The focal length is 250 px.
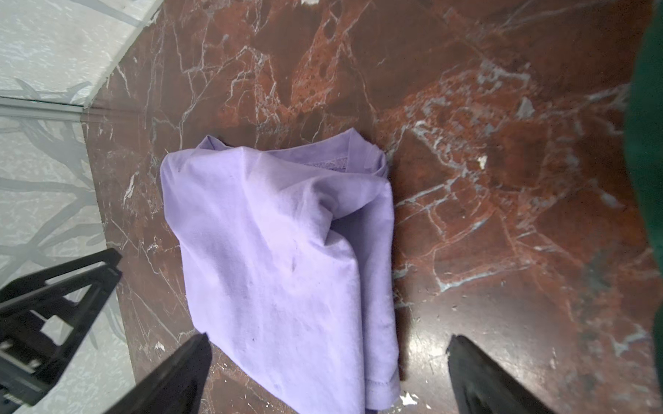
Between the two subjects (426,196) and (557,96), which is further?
(426,196)

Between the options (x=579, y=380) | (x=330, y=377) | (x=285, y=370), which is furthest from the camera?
(x=285, y=370)

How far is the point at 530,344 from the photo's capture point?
141mm

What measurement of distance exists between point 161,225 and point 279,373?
301mm

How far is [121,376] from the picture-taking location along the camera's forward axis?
646 millimetres

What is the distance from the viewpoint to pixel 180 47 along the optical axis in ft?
0.939

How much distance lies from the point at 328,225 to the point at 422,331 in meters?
0.104

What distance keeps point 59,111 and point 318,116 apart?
0.735 metres

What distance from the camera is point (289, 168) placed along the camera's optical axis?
172 millimetres

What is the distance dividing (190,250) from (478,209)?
9.96 inches

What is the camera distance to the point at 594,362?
127 mm

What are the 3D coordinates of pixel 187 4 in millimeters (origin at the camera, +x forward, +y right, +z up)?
(267, -159, 208)

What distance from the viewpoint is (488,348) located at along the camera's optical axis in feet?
0.500

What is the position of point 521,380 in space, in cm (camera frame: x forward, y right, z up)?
(14.6, 10.7, -9.2)

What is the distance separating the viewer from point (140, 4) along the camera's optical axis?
0.342 metres

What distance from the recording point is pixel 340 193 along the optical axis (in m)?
0.140

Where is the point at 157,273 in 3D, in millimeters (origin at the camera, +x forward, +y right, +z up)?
(425, -301, -108)

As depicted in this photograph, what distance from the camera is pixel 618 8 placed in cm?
10.5

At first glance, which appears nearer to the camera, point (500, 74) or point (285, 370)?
point (500, 74)

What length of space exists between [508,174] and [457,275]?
6.2cm

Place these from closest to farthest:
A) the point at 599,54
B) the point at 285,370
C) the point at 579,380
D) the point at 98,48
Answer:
the point at 599,54
the point at 579,380
the point at 285,370
the point at 98,48

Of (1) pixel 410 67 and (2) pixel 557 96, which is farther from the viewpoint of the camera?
(1) pixel 410 67

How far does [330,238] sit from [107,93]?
0.543 meters
